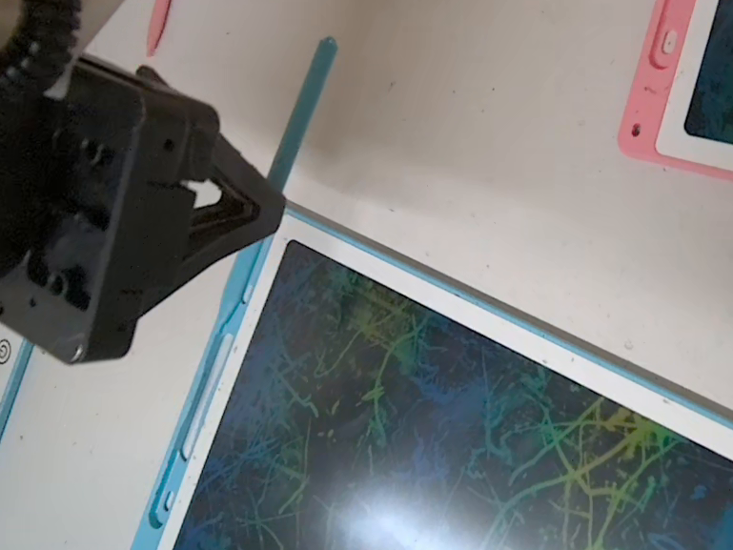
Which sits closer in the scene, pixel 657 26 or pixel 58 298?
pixel 58 298

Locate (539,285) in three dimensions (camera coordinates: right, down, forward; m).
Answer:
(0.070, 0.004, 0.246)

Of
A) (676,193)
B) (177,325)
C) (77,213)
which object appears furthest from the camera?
(177,325)

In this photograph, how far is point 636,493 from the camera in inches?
8.37

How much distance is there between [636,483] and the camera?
0.699 feet

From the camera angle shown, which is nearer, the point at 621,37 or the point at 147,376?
the point at 621,37

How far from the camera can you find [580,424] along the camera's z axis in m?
0.227

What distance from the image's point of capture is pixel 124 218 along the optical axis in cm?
19.1

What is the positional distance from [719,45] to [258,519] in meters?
0.267

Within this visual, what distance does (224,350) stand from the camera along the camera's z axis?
330 millimetres

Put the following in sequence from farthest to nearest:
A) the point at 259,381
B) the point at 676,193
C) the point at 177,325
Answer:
the point at 177,325, the point at 259,381, the point at 676,193

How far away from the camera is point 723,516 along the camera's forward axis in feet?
0.637

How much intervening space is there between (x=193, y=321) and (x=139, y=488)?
81 millimetres

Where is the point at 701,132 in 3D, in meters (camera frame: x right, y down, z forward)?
(0.123, -0.049, 0.215)

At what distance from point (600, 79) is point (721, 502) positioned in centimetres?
15.5

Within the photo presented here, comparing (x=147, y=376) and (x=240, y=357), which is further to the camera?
(x=147, y=376)

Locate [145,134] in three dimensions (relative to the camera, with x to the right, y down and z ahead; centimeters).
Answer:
(-5.4, -3.4, 18.8)

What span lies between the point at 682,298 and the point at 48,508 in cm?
34.0

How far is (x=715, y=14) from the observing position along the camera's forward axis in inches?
8.54

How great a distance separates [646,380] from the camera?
0.722ft

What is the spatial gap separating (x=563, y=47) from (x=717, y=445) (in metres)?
0.157

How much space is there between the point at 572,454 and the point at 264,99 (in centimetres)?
21.7

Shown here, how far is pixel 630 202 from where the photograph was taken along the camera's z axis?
22.9cm
